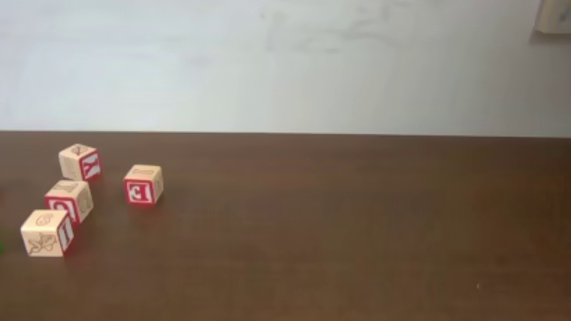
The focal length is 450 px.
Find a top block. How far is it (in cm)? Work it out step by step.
Location: (78, 158)
Edge pixels: (60, 162), (99, 162)
Apparent span = 99 − 60 = 39 px
Real span ≈ 4.1 cm
Depth = focal length × real span ÷ apparent span = 450 × 4.1 ÷ 39 = 47.3 cm
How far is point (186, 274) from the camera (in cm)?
37.3
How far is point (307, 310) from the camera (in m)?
0.338
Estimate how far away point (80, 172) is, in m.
0.495
